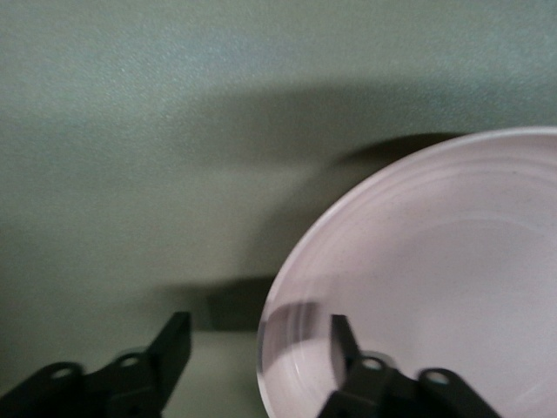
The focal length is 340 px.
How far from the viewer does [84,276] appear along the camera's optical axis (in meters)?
0.161

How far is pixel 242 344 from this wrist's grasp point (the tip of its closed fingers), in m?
0.013

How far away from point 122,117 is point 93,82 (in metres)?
0.017

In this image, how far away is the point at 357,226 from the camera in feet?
0.490

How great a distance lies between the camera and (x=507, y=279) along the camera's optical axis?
15.9cm

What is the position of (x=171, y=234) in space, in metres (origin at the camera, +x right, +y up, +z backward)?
(-0.050, -0.010, -0.154)

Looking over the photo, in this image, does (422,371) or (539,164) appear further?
(539,164)

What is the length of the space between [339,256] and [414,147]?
2.26 inches

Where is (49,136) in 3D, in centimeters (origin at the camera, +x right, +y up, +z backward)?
(-9.8, 3.2, -14.1)

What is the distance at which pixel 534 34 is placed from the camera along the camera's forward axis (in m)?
0.129

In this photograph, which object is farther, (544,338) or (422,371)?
(544,338)

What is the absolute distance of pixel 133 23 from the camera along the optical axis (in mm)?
128

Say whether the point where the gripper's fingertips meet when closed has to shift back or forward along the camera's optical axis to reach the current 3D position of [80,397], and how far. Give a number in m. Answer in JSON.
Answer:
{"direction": "back", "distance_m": 0.062}

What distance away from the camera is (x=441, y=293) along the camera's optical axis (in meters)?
0.161

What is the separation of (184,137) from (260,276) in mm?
72

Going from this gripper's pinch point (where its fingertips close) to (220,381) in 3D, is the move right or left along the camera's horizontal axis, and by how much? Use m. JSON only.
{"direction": "left", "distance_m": 0.022}

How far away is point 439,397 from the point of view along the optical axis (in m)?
0.094

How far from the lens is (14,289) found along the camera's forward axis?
0.534ft

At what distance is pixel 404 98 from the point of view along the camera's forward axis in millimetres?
136

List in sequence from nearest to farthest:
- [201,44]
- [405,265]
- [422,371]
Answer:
1. [422,371]
2. [201,44]
3. [405,265]

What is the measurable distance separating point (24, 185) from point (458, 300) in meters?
0.206

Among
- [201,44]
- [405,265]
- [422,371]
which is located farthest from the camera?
[405,265]

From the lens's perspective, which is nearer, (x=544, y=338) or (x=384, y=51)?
(x=384, y=51)

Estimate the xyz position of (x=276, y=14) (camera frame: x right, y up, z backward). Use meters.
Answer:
(-0.002, 0.075, -0.127)

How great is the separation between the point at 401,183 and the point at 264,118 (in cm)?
6.3

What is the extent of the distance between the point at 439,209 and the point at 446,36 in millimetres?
70

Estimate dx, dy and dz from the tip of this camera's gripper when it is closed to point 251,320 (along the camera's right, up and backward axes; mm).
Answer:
(-4, 8, -4)
